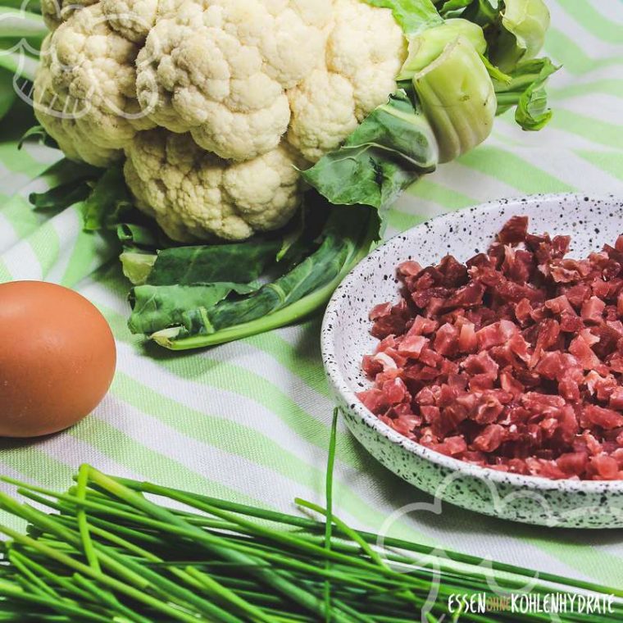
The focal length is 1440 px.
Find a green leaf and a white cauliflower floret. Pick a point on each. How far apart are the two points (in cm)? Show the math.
Green leaf: at (285, 289), depth ≈ 50.4 cm
White cauliflower floret: at (210, 188), depth ≈ 51.0 cm
Difference across the image ≈ 4.5 cm
Depth difference = 51.0 - 50.4 = 0.6 cm
Straight-line distance = sqrt(difference across the image^2 + depth difference^2) = sqrt(4.5^2 + 0.6^2) = 4.5 cm
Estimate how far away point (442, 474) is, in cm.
41.3
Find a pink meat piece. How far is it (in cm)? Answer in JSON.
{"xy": [496, 334], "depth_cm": 45.9}
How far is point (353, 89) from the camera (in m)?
0.50
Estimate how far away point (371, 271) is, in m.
0.49
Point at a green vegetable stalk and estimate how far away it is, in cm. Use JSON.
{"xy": [457, 99], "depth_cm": 49.4}
